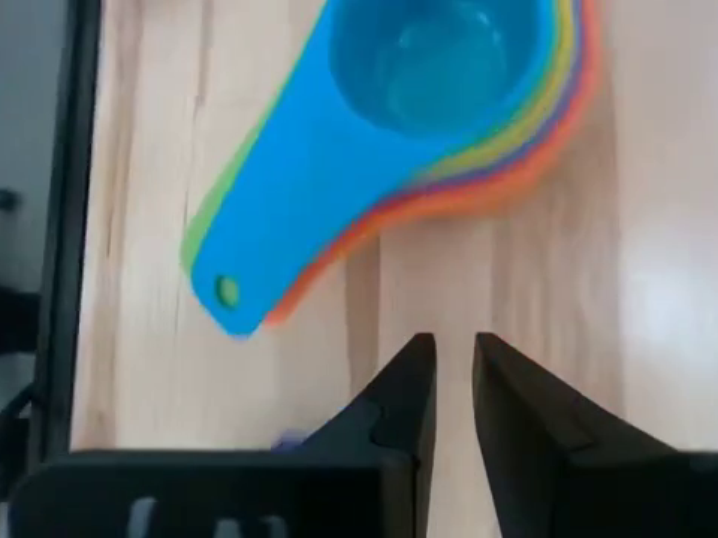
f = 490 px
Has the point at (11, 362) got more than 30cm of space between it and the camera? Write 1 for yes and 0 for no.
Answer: 0
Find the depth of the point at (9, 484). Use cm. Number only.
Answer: 21.8
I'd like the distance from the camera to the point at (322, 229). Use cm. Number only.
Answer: 13.2
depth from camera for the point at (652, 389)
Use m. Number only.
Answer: 0.155
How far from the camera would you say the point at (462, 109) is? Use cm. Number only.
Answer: 13.1
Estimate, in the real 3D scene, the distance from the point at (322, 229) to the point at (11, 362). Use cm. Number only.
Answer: 19.2
